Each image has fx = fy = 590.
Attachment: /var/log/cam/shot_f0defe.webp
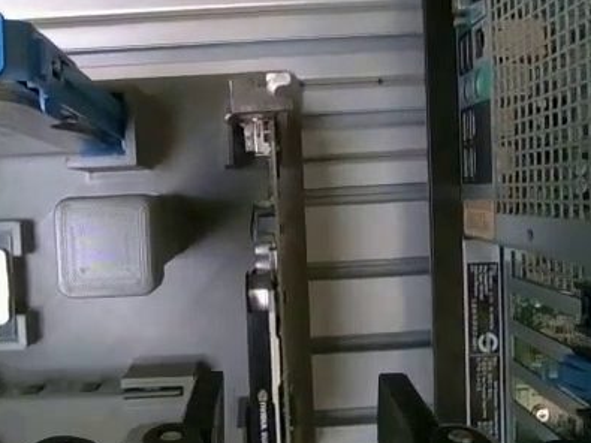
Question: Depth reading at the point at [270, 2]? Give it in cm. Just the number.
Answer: 30.7

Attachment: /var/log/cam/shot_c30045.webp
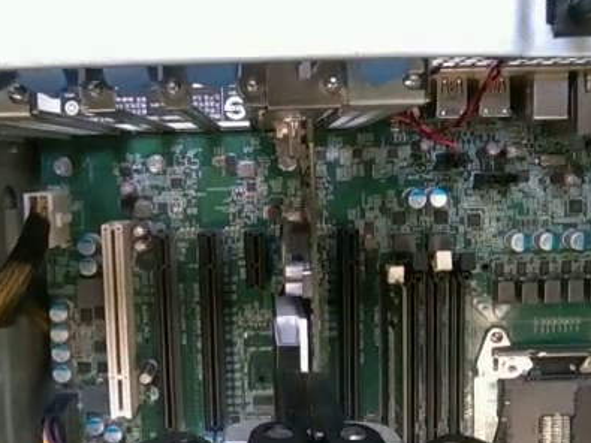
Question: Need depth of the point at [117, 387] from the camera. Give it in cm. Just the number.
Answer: 25.3

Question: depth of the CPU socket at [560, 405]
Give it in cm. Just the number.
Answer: 27.6

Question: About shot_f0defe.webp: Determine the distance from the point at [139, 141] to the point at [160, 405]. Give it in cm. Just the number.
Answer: 12.8

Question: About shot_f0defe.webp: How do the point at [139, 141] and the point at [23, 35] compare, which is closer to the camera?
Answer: point at [23, 35]

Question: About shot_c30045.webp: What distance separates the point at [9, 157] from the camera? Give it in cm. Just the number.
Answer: 24.1

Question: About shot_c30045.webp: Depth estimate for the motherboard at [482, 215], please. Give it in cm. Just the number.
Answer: 26.8

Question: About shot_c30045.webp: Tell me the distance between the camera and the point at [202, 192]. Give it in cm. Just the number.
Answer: 26.1

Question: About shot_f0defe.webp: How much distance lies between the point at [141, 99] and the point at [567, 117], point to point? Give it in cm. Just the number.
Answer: 18.2

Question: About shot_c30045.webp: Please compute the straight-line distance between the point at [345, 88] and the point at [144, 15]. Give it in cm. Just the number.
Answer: 6.1

